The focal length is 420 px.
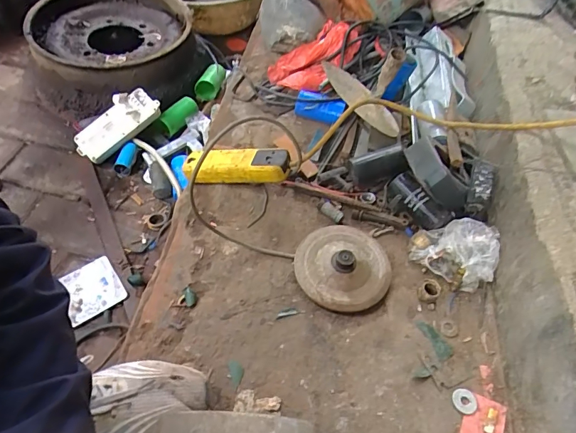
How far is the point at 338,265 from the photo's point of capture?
0.625 meters

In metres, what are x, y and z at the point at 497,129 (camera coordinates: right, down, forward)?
(0.349, -0.144, 0.700)

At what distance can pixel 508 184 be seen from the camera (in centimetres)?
64.7

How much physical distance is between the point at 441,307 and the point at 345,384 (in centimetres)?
19.2

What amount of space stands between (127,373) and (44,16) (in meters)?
1.128

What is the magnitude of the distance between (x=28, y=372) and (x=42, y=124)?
1.001 metres

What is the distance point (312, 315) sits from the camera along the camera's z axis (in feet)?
1.996

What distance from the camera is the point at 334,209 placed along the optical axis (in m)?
0.705

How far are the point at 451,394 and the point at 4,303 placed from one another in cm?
51.5

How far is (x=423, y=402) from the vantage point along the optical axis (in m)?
0.540

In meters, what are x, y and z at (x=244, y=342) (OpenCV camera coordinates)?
(-0.060, 0.173, 0.578)

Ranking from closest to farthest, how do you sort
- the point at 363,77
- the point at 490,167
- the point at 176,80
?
the point at 490,167 < the point at 363,77 < the point at 176,80

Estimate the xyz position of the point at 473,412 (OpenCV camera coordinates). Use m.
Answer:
(0.237, 0.249, 0.535)

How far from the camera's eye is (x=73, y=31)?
1169 mm

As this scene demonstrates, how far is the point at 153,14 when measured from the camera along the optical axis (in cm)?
125.0

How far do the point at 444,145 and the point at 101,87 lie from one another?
0.816 meters

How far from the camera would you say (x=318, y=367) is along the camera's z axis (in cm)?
56.0

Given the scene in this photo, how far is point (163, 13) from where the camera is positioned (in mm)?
1281

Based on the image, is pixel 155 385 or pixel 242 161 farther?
pixel 242 161

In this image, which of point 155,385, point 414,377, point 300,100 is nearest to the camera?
point 155,385

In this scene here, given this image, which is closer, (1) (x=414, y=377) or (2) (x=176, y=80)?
(1) (x=414, y=377)

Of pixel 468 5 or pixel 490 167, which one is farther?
pixel 468 5

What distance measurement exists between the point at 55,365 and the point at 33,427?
42mm
